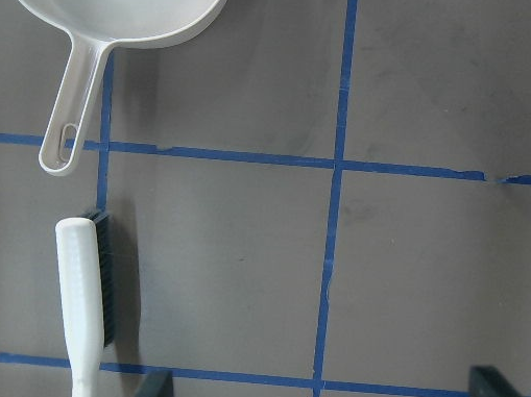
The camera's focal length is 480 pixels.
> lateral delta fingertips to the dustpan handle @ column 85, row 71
Left 193 mm
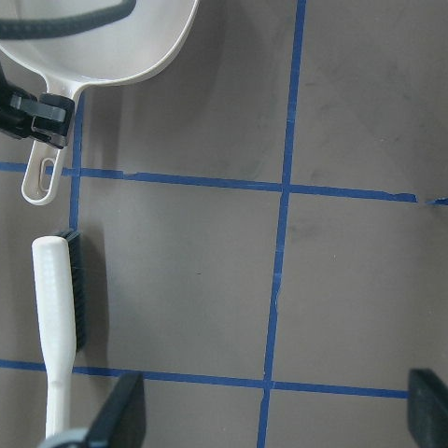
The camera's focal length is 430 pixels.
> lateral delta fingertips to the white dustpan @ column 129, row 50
Left 141 mm
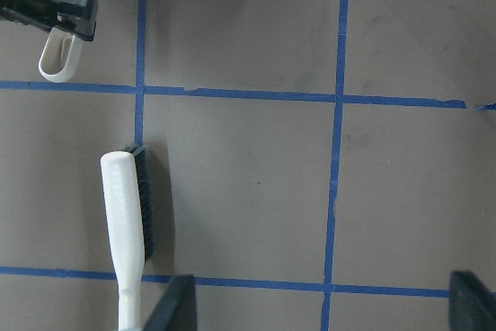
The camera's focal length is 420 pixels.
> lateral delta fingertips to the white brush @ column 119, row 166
Left 202 mm
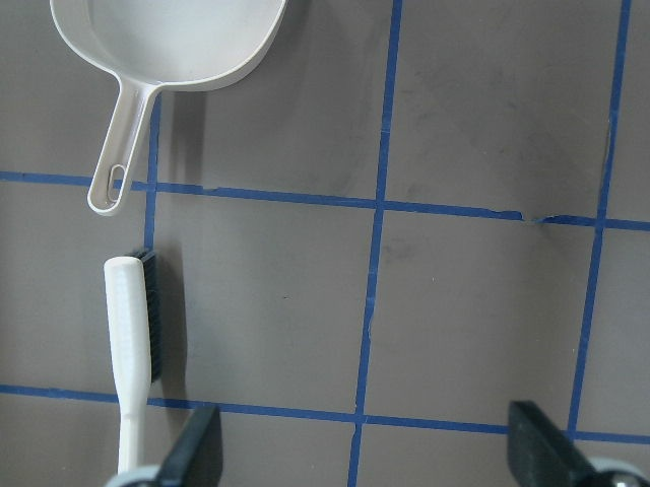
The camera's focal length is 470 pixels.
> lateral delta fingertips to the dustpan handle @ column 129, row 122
Left 193 mm
